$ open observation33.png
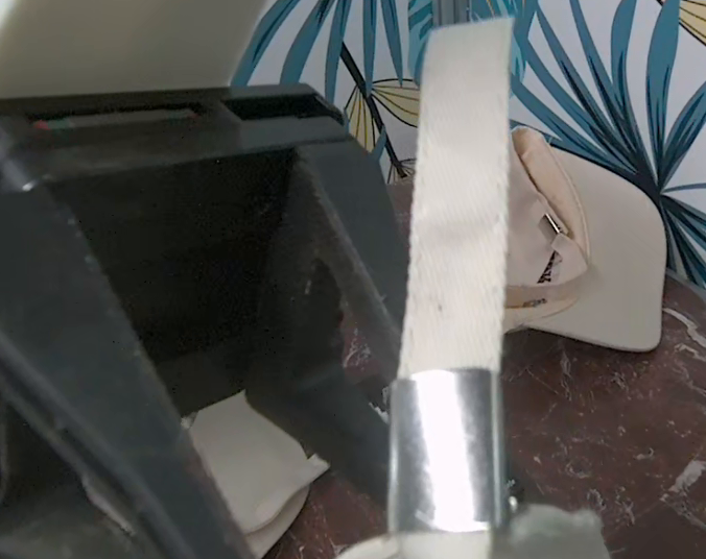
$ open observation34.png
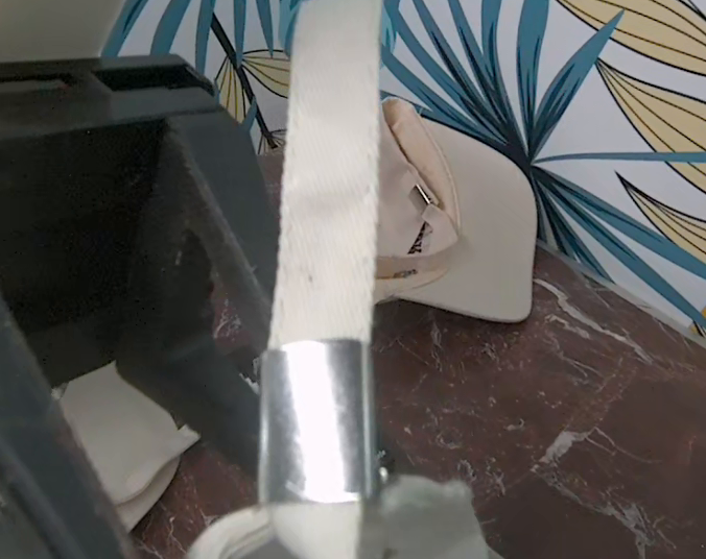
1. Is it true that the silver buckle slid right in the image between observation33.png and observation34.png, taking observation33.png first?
no
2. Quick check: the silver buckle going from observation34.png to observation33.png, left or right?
right
